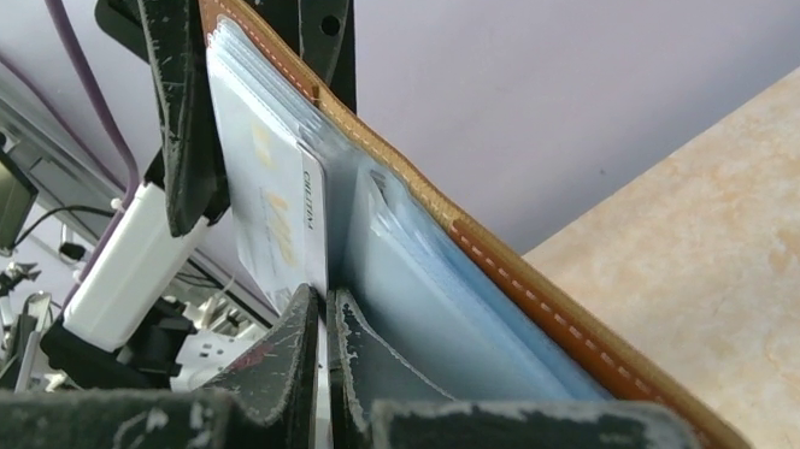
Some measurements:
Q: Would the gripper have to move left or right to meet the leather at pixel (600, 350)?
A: right
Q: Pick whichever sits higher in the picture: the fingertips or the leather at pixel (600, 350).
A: the fingertips
